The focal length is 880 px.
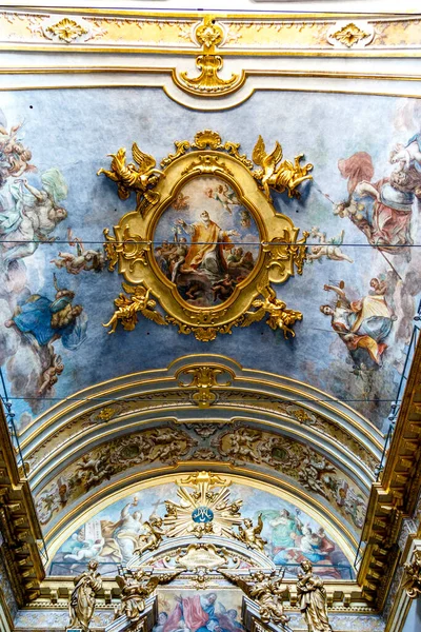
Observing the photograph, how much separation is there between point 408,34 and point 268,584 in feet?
28.7

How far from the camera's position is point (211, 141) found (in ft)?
48.8

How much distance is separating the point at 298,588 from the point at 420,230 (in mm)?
5745

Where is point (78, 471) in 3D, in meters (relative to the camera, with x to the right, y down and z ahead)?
(-2.47, 2.91, 16.39)

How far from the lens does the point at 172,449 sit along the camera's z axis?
56.4 feet

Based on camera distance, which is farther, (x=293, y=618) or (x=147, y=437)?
(x=147, y=437)

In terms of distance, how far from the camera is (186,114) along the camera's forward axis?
48.0 feet

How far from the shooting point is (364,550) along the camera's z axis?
1413 cm

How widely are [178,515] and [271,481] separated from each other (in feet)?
6.88

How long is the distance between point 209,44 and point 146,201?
280cm

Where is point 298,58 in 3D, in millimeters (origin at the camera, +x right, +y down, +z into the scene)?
(1417, -4149, 14109)

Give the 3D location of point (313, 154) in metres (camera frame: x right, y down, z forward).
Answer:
(1.71, -2.70, 14.61)

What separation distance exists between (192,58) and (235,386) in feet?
20.0

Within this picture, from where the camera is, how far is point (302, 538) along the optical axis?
1608cm

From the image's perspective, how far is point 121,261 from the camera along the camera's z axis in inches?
608

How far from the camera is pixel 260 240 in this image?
15.5 meters

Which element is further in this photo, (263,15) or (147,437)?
(147,437)

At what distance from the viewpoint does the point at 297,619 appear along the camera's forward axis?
14.1 metres

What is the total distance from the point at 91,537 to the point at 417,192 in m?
8.45

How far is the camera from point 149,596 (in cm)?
1360

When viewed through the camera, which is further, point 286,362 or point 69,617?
point 286,362
